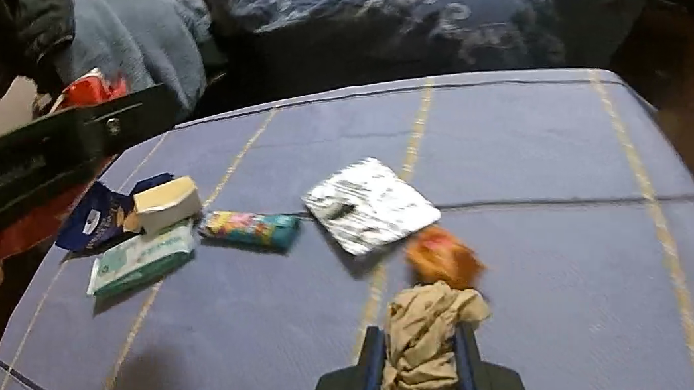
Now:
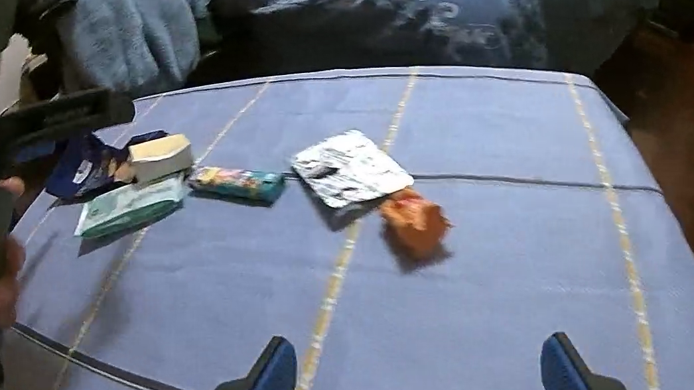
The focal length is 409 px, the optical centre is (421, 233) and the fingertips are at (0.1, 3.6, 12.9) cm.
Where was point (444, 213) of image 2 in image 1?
[474, 255]
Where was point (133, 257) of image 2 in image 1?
[148, 316]
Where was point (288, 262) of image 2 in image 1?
[310, 318]
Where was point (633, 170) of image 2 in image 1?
[675, 177]
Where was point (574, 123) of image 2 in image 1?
[605, 126]
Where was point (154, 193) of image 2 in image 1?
[164, 244]
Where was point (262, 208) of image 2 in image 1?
[277, 256]
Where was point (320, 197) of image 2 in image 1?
[338, 242]
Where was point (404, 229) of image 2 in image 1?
[432, 276]
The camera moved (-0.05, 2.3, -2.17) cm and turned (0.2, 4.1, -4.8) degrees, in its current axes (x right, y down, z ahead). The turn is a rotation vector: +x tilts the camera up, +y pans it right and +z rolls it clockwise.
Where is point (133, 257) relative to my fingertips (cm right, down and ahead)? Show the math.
In image 1: (148, 316)
Lens distortion: too large to triangulate
Depth by eye ~ 22.3 cm
Right of the camera ~ -19.3 cm
Down from the camera ~ 1.6 cm
Offset = (right, down, depth) - fingertips = (-19.3, 1.6, 22.3) - (0.1, 3.6, 12.9) = (-19.4, -2.0, 9.4) cm
Is that point where the fingertips would close? no
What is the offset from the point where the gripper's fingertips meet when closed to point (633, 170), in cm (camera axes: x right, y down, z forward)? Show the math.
In image 1: (675, 177)
Lens distortion: too large to triangulate
Depth by eye ~ 26.6 cm
Right of the camera ~ 15.4 cm
Down from the camera ~ -4.6 cm
Offset = (right, down, depth) - fingertips = (15.4, -4.6, 26.6) - (0.1, 3.6, 12.9) = (15.3, -8.2, 13.7) cm
Is that point where the fingertips would close? no
